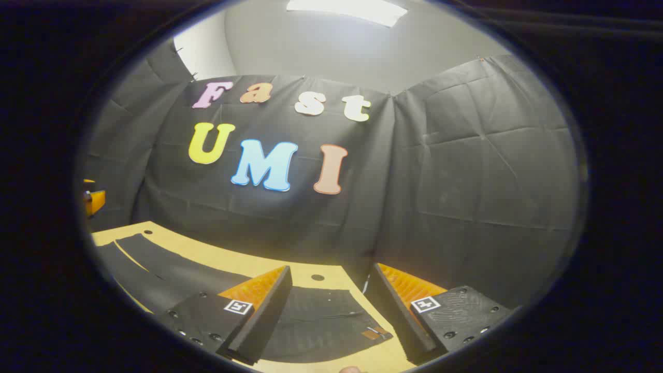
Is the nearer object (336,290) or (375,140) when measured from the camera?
(336,290)

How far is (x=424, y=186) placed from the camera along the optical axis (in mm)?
684

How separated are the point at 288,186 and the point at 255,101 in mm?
735

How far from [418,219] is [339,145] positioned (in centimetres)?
64.1

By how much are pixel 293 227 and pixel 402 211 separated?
0.583 metres

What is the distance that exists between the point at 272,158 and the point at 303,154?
0.579 feet

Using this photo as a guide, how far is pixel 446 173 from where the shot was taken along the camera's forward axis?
0.585 m

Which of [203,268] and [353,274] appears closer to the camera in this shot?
[203,268]

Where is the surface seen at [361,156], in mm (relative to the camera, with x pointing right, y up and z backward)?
(176, 239, -966)

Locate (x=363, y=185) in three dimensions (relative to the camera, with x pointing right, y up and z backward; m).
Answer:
(0.179, 0.039, -0.933)

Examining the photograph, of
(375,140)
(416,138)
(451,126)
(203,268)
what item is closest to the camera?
(203,268)

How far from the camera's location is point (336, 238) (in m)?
0.921

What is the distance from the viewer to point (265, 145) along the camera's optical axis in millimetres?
877

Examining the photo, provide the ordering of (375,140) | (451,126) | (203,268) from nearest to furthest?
(203,268) < (451,126) < (375,140)

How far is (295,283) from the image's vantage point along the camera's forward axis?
1.709 feet

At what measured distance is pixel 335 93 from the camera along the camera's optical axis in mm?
1001

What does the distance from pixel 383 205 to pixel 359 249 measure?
0.325m

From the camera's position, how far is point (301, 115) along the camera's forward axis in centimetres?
93.5

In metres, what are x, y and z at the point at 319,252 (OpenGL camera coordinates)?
(-0.076, -0.396, -0.891)

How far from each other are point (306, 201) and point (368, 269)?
2.010 feet

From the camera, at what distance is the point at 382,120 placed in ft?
3.243

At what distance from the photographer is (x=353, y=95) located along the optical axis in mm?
1019

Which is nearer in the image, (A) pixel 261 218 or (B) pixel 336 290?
(B) pixel 336 290
